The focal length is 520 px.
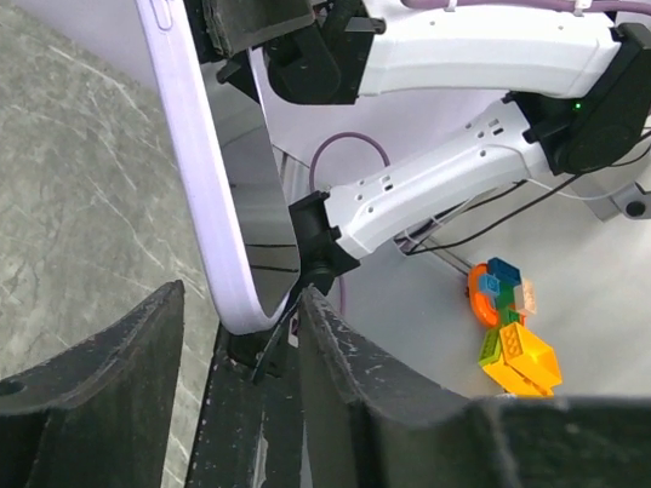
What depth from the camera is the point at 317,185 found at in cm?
84.2

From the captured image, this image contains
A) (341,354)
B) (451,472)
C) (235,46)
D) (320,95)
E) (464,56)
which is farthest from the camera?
(464,56)

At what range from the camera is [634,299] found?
133.4cm

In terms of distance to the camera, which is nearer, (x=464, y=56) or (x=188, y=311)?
(x=464, y=56)

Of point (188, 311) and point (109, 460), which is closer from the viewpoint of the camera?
point (109, 460)

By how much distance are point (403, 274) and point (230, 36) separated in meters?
0.74

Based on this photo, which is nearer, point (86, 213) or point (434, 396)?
point (434, 396)

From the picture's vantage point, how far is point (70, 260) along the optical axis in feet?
1.56

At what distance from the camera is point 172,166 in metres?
0.64

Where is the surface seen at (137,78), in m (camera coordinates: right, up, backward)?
(-0.266, 0.236, -0.709)

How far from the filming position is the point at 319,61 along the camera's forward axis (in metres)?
0.32

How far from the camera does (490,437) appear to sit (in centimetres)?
3.4

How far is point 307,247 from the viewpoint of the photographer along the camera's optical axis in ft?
1.69

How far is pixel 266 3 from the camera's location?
18.1 cm

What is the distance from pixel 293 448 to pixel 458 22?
0.41 m

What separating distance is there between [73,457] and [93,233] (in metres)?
0.50

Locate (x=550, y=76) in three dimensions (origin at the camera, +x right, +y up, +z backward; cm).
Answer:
(15.9, 12.0, -39.1)

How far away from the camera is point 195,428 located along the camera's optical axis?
473 mm

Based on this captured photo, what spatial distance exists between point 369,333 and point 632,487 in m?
0.69

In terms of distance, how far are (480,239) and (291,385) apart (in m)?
0.64

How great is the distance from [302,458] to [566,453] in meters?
0.54

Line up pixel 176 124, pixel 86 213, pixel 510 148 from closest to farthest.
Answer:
pixel 176 124 < pixel 510 148 < pixel 86 213

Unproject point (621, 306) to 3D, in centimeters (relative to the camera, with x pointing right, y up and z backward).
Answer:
(70.7, -15.1, -135.4)
